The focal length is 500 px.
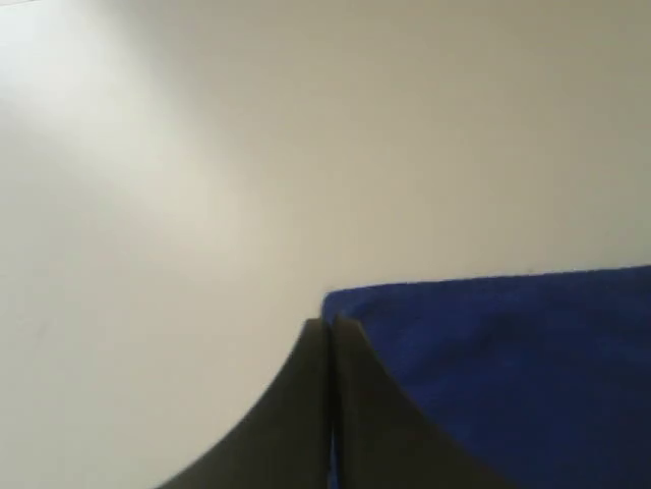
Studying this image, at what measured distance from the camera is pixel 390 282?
256 millimetres

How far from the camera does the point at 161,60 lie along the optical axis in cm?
35.8

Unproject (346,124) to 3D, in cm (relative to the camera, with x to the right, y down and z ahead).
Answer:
(1.4, -5.9, 30.5)

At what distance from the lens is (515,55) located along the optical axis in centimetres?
30.7

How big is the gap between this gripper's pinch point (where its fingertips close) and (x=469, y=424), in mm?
125

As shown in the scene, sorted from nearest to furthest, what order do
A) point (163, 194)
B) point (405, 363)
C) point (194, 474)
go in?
point (194, 474) → point (405, 363) → point (163, 194)

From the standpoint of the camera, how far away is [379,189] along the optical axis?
28.2 cm

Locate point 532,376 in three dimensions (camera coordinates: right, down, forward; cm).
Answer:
(9.1, 6.7, 22.1)

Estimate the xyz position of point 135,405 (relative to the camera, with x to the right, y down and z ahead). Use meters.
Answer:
(-0.091, 0.089, 0.245)

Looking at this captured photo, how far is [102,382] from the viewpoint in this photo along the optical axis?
253mm

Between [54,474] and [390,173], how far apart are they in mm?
222

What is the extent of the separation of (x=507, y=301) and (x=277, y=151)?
0.509ft

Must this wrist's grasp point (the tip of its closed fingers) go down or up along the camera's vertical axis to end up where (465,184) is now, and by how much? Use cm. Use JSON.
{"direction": "up", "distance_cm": 5.2}

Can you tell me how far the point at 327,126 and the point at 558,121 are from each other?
131 millimetres

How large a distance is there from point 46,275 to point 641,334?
1.000 feet

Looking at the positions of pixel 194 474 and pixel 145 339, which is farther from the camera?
pixel 145 339

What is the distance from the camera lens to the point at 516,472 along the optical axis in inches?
8.07

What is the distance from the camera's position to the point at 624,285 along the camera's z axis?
0.756 ft

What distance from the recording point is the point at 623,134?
26.9 cm

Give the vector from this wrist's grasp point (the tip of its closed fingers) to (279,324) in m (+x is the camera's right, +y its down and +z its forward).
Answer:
(-0.024, 0.020, 0.134)

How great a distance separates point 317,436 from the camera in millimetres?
71

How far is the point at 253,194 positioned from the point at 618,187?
19.4 cm

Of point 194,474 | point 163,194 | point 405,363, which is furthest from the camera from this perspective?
point 163,194

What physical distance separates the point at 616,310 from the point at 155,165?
26.2 centimetres

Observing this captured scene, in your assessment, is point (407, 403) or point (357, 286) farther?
point (357, 286)

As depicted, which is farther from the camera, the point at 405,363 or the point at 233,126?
the point at 233,126

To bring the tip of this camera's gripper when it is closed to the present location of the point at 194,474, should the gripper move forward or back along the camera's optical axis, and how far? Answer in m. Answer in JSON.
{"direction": "back", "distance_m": 0.058}
